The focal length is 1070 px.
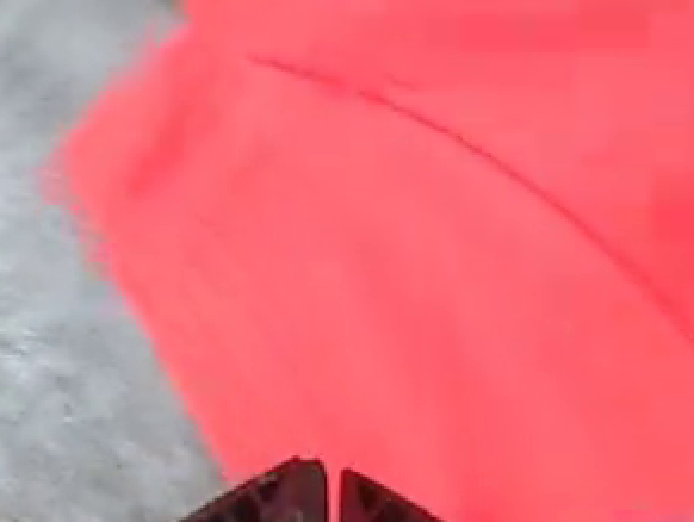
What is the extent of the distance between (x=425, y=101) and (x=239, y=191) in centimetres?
3.8

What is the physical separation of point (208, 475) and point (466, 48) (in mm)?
103

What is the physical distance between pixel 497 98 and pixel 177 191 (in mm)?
61

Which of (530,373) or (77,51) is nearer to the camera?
(77,51)

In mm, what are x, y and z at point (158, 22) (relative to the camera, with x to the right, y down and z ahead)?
(-32, -41, 189)

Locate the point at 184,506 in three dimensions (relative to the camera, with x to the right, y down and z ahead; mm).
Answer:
(-34, 52, 229)

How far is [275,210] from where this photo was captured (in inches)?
7.93

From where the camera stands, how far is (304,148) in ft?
0.644

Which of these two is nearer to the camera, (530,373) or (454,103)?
(454,103)

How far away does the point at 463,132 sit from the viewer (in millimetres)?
193

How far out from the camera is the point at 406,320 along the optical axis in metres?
0.209

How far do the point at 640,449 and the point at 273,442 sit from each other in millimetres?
76

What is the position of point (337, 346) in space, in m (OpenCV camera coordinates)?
(-0.002, 0.017, 0.212)

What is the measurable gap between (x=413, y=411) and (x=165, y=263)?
57 mm

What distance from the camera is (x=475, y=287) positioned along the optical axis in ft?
0.674

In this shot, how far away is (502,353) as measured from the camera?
0.210 metres

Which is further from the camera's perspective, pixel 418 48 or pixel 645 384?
pixel 645 384

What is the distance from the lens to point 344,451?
22.1 centimetres

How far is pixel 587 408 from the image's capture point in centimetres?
21.4

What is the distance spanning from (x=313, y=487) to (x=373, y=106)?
82mm

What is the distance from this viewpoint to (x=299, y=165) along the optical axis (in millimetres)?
198
